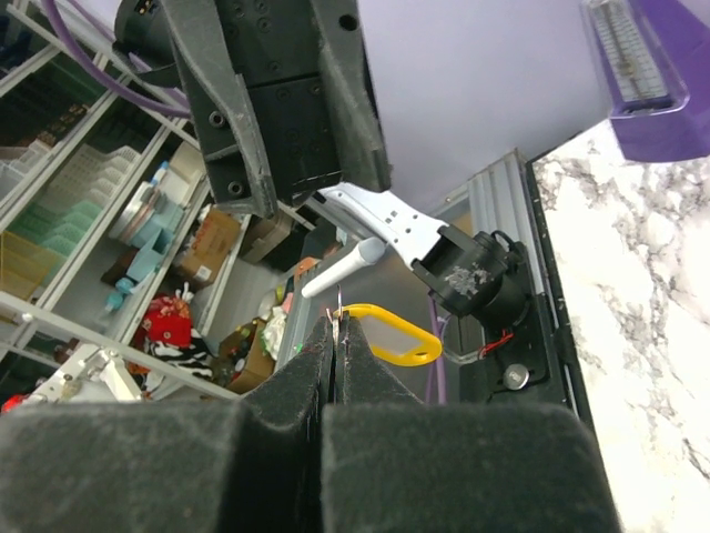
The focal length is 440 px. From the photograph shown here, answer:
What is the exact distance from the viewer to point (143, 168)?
2290mm

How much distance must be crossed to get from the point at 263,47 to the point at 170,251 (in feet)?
6.949

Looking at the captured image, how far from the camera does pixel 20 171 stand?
1849mm

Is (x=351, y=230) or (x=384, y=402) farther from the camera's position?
(x=351, y=230)

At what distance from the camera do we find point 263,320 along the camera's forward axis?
224.1 centimetres

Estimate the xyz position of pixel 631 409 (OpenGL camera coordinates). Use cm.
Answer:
(24.2, -12.4, -38.1)

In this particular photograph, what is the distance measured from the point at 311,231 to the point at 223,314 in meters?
0.752

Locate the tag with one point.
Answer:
[391, 335]

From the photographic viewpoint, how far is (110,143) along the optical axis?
2.463 meters

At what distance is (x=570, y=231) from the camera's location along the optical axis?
53.3 centimetres

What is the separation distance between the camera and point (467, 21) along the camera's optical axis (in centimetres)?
55.3

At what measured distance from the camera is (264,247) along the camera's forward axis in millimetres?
2830

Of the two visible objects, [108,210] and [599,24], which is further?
[108,210]

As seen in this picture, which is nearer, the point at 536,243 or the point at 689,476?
the point at 689,476

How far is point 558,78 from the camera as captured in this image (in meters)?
0.596

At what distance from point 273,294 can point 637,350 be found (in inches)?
96.69

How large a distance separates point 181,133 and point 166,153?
7.94 inches

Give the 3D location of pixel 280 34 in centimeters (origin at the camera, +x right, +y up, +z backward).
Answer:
(-3.4, 10.2, -18.9)
